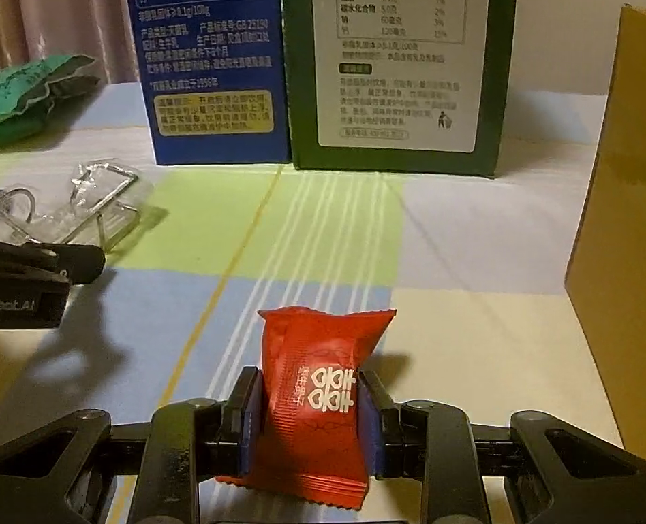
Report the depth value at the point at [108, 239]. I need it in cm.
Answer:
25.0 cm.
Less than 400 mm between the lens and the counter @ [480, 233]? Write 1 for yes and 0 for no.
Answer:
1
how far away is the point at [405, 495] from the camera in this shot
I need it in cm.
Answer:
13.4 cm.
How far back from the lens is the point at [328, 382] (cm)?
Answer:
13.5 cm.
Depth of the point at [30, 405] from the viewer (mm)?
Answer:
174 mm.
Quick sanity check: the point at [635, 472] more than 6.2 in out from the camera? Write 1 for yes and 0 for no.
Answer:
0
